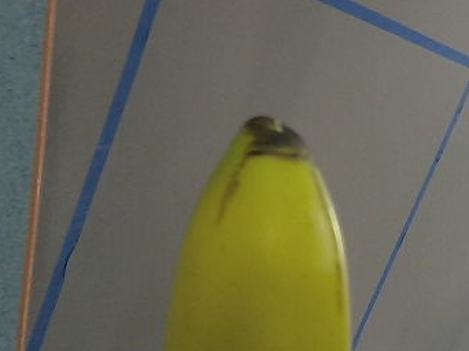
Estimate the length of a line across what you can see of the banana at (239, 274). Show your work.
Real size ≈ 3.5 cm
Opposite edges: (177, 274), (346, 274)
Size in pixels = 346 − 177 = 169 px
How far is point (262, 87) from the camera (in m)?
0.456
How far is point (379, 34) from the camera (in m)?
0.518
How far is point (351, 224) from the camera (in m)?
0.597
